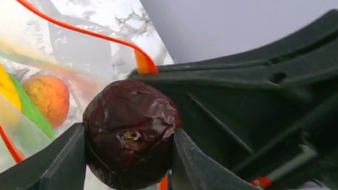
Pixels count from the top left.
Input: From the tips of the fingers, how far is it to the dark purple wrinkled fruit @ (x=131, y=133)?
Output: 0.020 meters
